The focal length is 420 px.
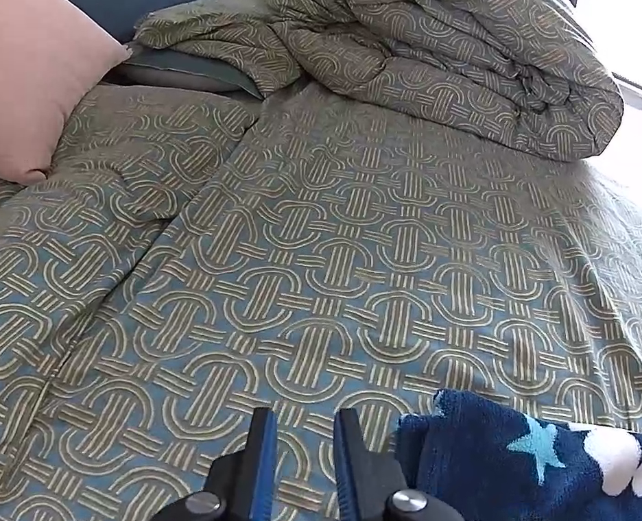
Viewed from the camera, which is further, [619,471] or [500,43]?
[500,43]

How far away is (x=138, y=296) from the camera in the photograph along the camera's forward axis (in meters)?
0.377

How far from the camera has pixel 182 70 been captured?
72.0cm

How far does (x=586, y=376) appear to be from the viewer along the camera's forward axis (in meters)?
0.342

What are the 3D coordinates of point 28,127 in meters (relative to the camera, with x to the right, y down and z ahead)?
(-0.381, -0.192, 0.451)

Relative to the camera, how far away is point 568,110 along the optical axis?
0.633 m

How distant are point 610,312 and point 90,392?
526 mm

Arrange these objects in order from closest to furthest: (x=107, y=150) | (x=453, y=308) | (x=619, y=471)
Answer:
(x=619, y=471), (x=453, y=308), (x=107, y=150)

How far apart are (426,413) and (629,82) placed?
2569mm

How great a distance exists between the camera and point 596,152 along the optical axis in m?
0.637

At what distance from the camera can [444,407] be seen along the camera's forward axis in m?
0.260

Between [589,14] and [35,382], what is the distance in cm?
266.0

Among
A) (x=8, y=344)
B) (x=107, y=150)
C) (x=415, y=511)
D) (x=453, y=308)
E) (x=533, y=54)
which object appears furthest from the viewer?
(x=533, y=54)

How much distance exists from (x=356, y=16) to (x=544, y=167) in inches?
17.34

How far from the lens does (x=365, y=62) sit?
2.445ft

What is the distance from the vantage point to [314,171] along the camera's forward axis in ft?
1.849

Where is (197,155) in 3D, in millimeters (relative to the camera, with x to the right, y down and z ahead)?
(-160, -141, 537)

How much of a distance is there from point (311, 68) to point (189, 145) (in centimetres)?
36.6

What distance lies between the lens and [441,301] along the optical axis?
403 mm

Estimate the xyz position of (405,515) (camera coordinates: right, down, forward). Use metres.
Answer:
(0.016, 0.047, 0.069)

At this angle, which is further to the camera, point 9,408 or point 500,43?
point 500,43

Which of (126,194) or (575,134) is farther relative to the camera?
(575,134)

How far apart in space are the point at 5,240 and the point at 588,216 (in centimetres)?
74.6
